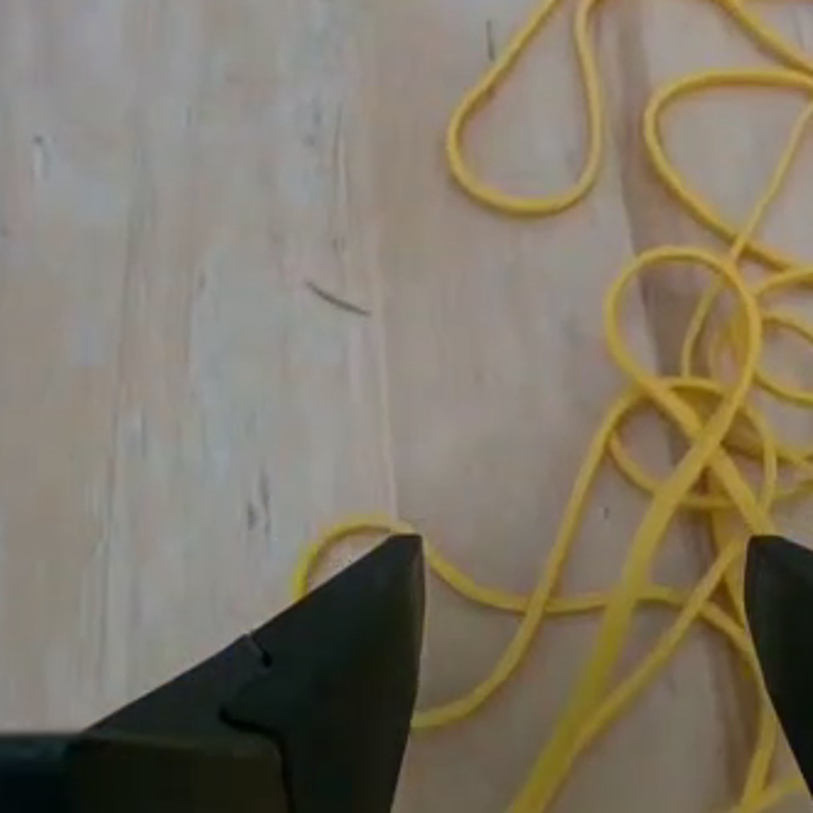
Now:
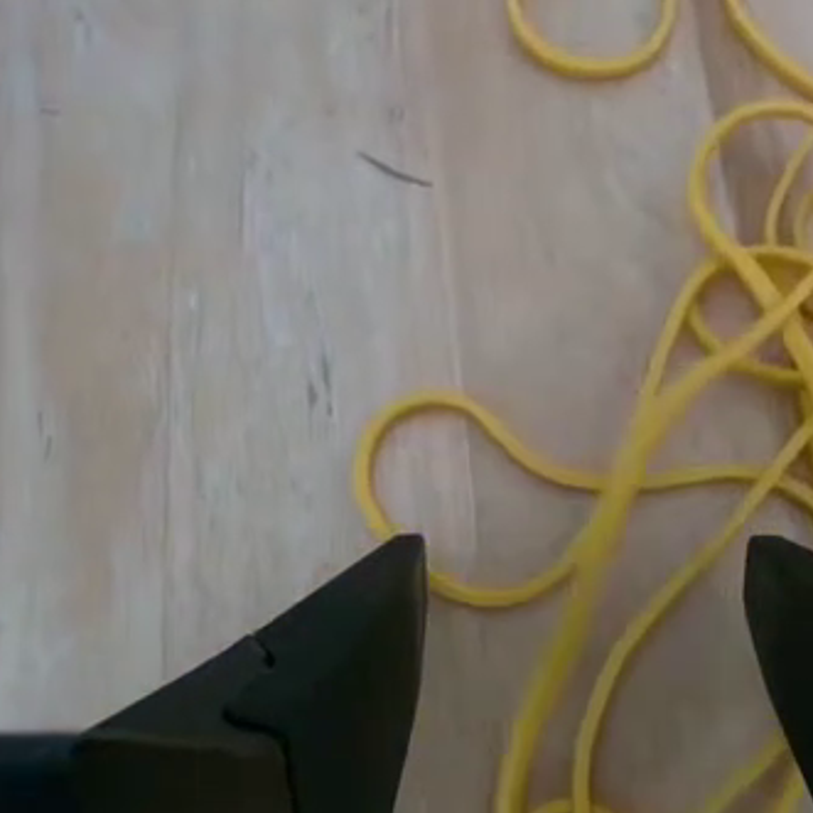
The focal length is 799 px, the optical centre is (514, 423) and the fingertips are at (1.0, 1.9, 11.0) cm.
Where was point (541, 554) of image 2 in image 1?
[474, 674]
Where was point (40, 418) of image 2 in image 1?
out of view
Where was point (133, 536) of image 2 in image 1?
[69, 657]
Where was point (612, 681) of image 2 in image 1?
[551, 793]
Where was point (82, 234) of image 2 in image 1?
[31, 355]
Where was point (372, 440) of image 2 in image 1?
[308, 563]
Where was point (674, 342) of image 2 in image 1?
[596, 468]
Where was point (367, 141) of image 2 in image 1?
[311, 270]
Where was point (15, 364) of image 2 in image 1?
out of view
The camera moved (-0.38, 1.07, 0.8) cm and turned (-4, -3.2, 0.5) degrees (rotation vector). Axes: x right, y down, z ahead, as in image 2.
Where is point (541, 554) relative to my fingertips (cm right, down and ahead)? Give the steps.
Match in image 1: (474, 674)
Lens distortion: small
Corrected for the turn = (474, 674) rotated by (4, 3.2, -0.5) degrees = (521, 614)
Shift in y = 614 - 554 = 60 px
Pixels from centre = 614 - 423 = 191 px
Depth = (focal length * move down - pixels from centre * move ahead) / shift = (799 * 1.07 - 191 * 0.8) / 60 = (854.93 - 152.8) / 60 = 702.13 / 60 = 11.7 cm
Right of the camera = (x - centre x) * depth / focal length = (541 - 514) * 11.7 / 799 = 0.4 cm
Down from the camera = (y - centre y) * depth / focal length = (554 - 423) * 11.7 / 799 = 1.9 cm
From the fingertips = (right, down, depth) - fingertips = (0.4, 1.9, 11.7) - (1.0, 1.9, 11.0) = (-0.6, 0.0, 0.7) cm
Is that point where the fingertips would close? maybe
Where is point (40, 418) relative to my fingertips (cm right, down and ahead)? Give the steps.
Match in image 1: out of view, so can't triangulate
Depth by eye: about 12.3 cm
Right of the camera = (x - centre x) * depth / focal length = (40 - 514) * 12.3 / 799 = -7.3 cm
Down from the camera = (y - centre y) * depth / focal length = (418 - 423) * 12.3 / 799 = -0.1 cm
From the fingertips = (right, down, depth) - fingertips = (-7.3, -0.1, 12.3) - (1.0, 1.9, 11.0) = (-8.3, -2.0, 1.3) cm
Is that point where the fingertips would close? no
